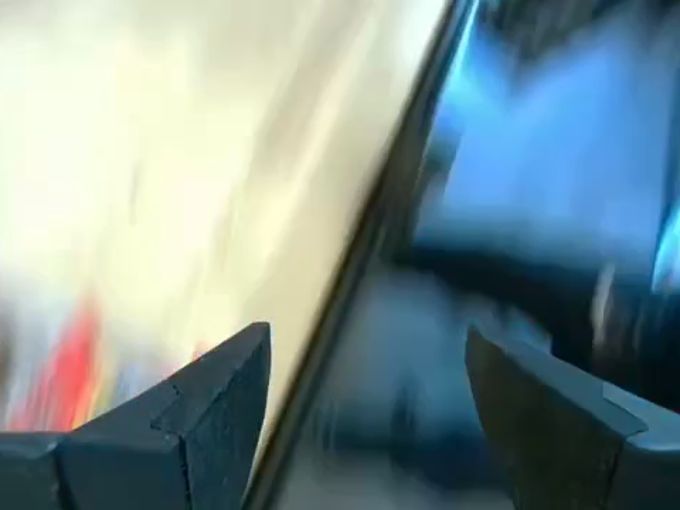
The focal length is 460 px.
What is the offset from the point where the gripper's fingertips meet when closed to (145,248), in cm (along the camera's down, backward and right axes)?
(-2.4, -16.8, -12.6)

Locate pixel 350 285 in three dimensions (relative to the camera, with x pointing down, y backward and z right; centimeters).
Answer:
(2.3, -34.1, 0.8)

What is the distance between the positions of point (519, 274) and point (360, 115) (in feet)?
0.594

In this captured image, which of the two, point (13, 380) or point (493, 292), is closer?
point (13, 380)

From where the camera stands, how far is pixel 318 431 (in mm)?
313

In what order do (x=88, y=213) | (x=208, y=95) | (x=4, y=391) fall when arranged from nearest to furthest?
(x=4, y=391) < (x=88, y=213) < (x=208, y=95)

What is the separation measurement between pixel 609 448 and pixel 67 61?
32.5cm

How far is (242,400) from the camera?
0.268ft

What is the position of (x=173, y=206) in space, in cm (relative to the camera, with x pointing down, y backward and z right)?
(-3.1, -29.0, -10.7)

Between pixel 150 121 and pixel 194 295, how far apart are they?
11.6 centimetres

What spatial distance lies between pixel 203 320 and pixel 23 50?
0.192 meters

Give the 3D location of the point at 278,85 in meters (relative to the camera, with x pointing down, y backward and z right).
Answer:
(-0.125, -0.339, -0.046)

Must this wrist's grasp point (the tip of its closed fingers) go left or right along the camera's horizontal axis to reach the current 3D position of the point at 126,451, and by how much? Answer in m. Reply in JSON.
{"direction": "left", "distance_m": 0.028}

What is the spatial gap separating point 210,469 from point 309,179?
0.288 meters

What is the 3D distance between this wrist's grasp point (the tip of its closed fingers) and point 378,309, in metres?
0.239

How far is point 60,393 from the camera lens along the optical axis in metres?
0.245

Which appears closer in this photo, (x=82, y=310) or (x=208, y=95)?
(x=82, y=310)

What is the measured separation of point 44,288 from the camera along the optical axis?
0.817 ft

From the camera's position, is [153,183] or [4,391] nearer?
[4,391]

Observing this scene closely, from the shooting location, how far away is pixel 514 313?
1.224 feet

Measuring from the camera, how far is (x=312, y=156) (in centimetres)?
34.5

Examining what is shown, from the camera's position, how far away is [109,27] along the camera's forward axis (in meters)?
0.287

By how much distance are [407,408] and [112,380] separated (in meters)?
0.204

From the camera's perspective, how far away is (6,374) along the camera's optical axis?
234 mm

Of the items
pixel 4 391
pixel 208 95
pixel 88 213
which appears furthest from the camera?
pixel 208 95

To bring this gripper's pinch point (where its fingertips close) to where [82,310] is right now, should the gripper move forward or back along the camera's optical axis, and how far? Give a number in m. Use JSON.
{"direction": "forward", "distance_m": 0.147}

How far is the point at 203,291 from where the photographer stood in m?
0.292
